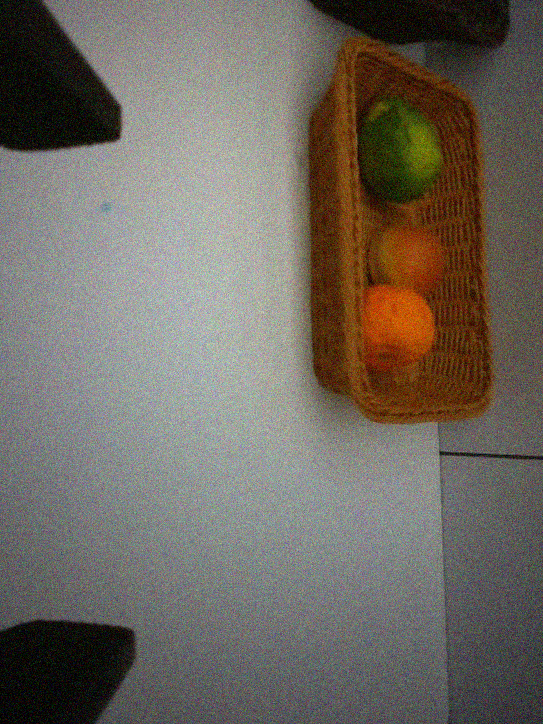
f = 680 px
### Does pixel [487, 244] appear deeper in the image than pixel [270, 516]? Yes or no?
Yes

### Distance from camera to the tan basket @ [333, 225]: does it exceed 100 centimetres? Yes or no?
No

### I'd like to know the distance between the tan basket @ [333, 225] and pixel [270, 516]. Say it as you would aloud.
Twenty-three centimetres

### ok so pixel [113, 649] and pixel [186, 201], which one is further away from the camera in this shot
Pixel [186, 201]

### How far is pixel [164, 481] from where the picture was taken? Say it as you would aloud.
Forty-six centimetres

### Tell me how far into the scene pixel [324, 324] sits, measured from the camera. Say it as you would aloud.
Fifty-six centimetres

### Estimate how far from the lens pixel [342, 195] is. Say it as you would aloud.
Fifty-one centimetres

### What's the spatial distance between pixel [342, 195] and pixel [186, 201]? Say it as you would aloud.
Twelve centimetres

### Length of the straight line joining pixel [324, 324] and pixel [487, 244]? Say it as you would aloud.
Twenty-two centimetres

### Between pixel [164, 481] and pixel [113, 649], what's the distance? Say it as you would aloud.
Thirty-six centimetres

